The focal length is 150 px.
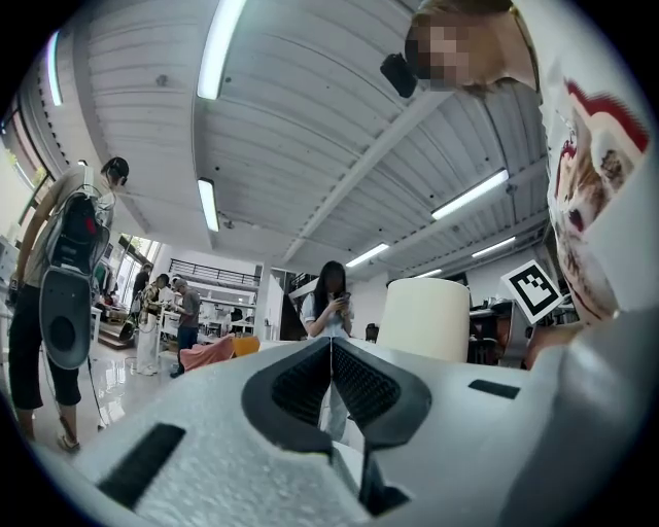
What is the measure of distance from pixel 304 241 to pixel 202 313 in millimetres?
2833

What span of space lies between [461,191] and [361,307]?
4494 mm

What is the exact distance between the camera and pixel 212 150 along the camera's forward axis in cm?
142.4

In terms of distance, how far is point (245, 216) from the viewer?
2.69 m

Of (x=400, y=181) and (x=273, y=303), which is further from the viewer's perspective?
(x=273, y=303)

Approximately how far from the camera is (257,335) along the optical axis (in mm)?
3132

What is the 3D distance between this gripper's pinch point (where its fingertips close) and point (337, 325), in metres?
1.10

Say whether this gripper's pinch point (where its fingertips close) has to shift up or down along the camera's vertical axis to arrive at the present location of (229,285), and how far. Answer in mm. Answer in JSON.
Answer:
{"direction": "down", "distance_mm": 493}

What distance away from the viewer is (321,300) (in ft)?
3.98

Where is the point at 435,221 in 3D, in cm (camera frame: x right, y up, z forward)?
(218.5, 83.8, 276.7)

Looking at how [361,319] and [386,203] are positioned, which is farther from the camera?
[361,319]

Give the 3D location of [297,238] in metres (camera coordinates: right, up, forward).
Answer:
(-0.666, 0.512, 3.204)

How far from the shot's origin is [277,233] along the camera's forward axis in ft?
10.64

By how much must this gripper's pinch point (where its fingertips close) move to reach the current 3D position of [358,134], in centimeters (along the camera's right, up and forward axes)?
(32.9, 148.7, 131.2)

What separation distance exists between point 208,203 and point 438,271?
5.71 m

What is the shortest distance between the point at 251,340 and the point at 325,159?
2.51 m

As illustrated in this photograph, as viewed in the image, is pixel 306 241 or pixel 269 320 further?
pixel 269 320

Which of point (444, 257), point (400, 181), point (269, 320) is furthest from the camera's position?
point (269, 320)

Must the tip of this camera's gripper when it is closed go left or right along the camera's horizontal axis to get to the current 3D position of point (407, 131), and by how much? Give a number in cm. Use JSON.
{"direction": "right", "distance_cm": 78.9}

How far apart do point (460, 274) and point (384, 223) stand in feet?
15.13

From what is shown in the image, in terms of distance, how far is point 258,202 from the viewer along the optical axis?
2.38 metres

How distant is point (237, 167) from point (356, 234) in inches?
98.34

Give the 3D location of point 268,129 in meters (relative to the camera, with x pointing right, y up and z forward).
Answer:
(-0.663, 1.468, 1.324)

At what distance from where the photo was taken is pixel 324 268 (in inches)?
52.33

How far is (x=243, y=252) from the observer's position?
3.91m

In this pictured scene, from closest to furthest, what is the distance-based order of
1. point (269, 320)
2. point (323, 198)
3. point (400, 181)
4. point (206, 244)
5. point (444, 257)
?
1. point (400, 181)
2. point (323, 198)
3. point (206, 244)
4. point (444, 257)
5. point (269, 320)

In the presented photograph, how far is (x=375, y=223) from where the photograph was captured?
2.92 meters
